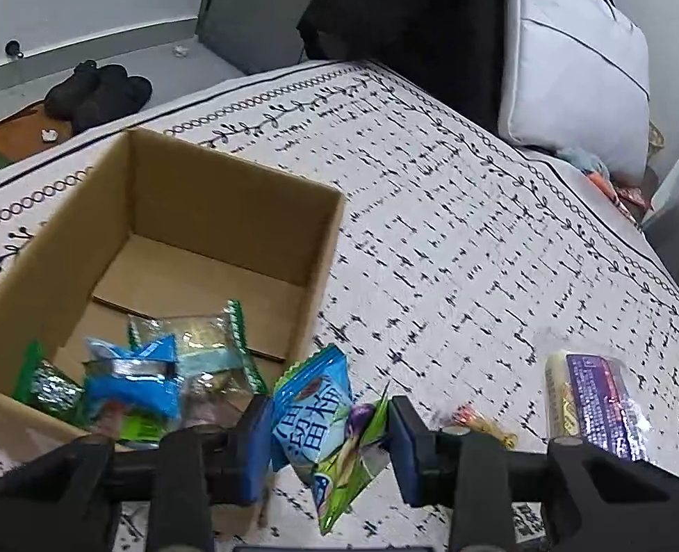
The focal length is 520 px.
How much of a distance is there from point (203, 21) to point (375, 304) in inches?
57.68

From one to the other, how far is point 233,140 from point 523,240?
0.304m

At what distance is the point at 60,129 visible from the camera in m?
1.050

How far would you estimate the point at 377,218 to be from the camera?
0.455 m

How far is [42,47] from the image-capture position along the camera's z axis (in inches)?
44.22

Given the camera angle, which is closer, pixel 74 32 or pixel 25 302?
pixel 25 302

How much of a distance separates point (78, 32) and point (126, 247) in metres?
1.189

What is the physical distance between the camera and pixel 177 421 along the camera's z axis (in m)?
0.253

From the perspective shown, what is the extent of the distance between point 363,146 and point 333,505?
44.4 centimetres

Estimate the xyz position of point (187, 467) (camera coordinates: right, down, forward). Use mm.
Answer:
(-27, 34, 84)

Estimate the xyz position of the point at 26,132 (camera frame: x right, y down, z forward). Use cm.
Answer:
(-72.5, -33.7, 101.2)

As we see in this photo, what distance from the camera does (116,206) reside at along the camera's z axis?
0.328 m

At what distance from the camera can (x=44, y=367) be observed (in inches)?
9.67

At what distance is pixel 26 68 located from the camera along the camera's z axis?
1103 millimetres

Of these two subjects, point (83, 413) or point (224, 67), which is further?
point (224, 67)

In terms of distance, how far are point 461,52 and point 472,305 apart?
35.2 centimetres

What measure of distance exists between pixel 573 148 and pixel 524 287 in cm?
27.0

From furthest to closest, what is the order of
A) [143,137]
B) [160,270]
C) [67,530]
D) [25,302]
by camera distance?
[160,270], [143,137], [25,302], [67,530]

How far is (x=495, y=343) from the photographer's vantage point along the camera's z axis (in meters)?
0.405

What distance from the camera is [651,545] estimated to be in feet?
0.180

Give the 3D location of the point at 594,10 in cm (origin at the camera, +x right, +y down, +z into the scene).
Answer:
(37.9, -39.5, 62.7)

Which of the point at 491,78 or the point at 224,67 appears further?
the point at 224,67

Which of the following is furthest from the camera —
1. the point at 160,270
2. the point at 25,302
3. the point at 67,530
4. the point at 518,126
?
the point at 518,126
